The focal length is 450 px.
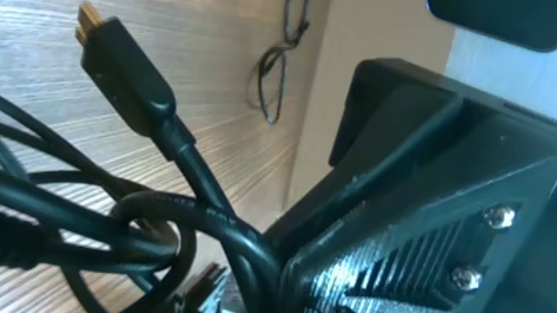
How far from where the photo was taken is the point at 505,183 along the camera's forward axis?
10.8 centimetres

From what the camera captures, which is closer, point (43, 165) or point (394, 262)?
point (394, 262)

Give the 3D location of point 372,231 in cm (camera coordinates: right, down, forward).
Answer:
(2.1, 1.7, 9.9)

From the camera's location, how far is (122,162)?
1.133ft

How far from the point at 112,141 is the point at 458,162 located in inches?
10.71

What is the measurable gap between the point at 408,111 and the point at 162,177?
32.5cm

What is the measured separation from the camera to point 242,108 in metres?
0.57

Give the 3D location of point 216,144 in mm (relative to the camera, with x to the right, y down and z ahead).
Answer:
(-73, -14, 522)

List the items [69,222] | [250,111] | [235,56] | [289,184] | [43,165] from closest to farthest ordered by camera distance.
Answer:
[69,222] < [43,165] < [235,56] < [250,111] < [289,184]

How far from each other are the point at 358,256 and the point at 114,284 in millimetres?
337

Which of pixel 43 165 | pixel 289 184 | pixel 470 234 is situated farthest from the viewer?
pixel 289 184

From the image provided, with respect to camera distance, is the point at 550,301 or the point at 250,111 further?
the point at 250,111

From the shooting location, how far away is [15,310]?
0.27 meters

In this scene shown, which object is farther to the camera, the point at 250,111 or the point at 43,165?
the point at 250,111

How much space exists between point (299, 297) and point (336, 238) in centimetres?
1.5

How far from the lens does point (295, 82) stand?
2.603 ft

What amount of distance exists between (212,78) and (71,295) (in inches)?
9.59

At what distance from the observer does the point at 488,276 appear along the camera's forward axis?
0.415ft

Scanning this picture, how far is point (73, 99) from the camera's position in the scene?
27.4cm

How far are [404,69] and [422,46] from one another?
76.0 centimetres

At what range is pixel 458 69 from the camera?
149mm

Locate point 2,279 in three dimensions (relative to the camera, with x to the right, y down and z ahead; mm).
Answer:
(-164, 72, 256)

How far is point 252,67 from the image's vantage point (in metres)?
0.56
